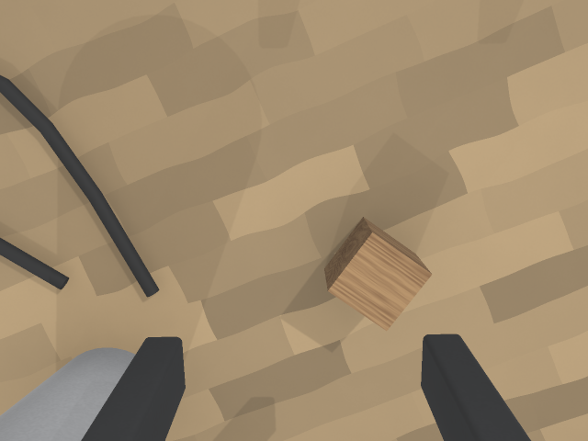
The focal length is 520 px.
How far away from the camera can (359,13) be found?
0.686 feet

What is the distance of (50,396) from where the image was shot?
0.623 feet

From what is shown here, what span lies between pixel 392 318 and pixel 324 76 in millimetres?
102

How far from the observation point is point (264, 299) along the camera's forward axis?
235mm

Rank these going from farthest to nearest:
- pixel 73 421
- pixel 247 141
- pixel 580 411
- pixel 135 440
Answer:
pixel 580 411 > pixel 247 141 > pixel 73 421 > pixel 135 440

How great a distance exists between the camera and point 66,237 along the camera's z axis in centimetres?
23.0

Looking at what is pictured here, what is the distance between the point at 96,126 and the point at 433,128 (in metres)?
0.142

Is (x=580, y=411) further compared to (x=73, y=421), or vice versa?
(x=580, y=411)

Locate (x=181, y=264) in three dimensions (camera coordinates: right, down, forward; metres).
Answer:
(-0.050, 0.020, 0.232)

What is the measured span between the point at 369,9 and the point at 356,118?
0.043 meters

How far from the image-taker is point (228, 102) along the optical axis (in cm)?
21.7

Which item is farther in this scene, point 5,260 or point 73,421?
point 5,260

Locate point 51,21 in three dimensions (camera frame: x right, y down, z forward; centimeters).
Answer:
(-9.8, -8.1, 21.1)

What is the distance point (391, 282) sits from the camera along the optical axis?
20.3 cm

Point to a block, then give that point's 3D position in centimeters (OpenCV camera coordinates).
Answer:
[375,274], at (3.2, 2.1, 20.2)

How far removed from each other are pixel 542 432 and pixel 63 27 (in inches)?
11.05

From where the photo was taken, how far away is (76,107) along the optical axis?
218mm

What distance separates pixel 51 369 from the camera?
0.244m
